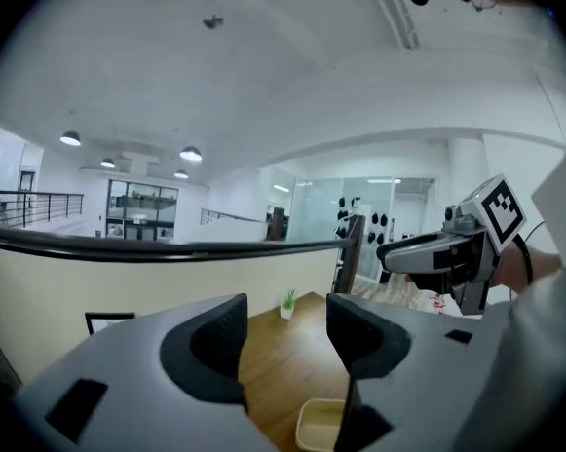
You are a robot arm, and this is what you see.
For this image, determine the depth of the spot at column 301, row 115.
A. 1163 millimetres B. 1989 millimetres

B.

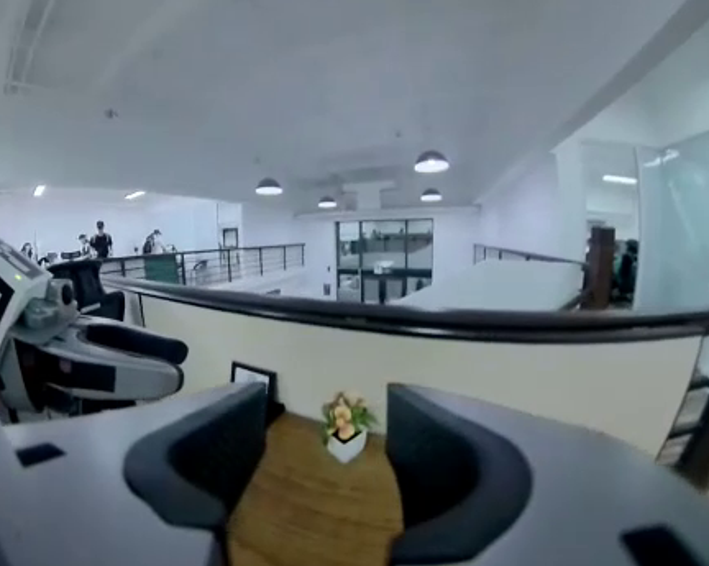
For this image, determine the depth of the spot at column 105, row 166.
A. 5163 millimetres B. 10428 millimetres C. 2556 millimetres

C.

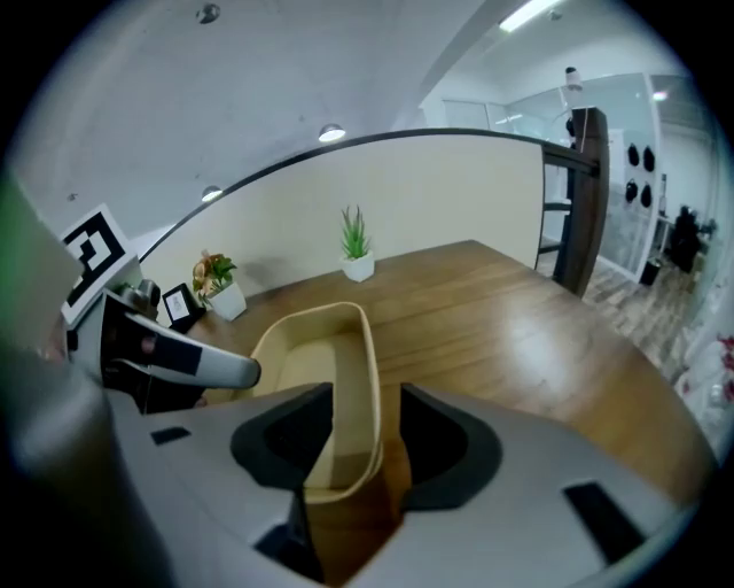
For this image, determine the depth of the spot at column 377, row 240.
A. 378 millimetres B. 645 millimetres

A.

